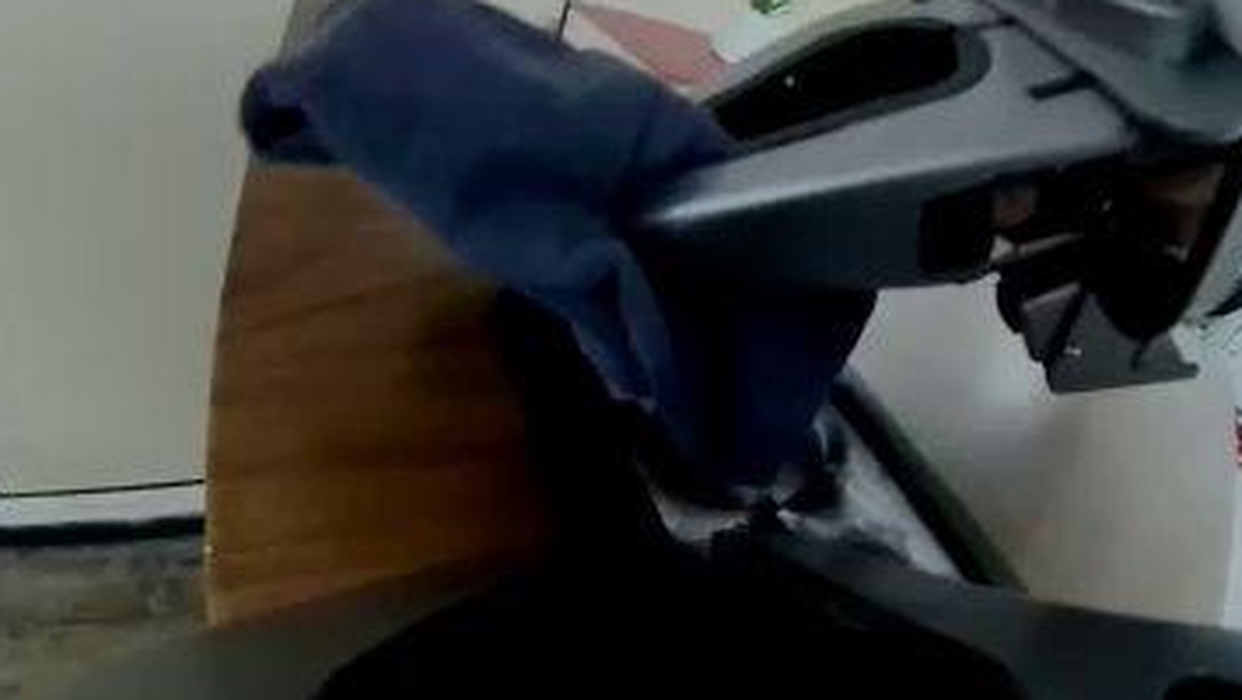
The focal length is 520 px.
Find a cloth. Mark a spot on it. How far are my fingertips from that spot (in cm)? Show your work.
Where the fingertips would meet: pixel (687, 526), depth ≈ 11.0 cm
Cloth: pixel (502, 134), depth ≈ 8.4 cm
Forward = object depth - fingertip depth = 8.4 - 11.0 = -2.6 cm
Right of the fingertips ≈ -3.3 cm
Down from the fingertips ≈ -7.8 cm
Straight-line distance = sqrt(forward^2 + right^2 + down^2) = sqrt((-2.6)^2 + (-3.3)^2 + (-7.8)^2) = 8.9 cm
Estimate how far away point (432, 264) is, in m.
0.168
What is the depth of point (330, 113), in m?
0.075
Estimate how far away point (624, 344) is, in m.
0.109
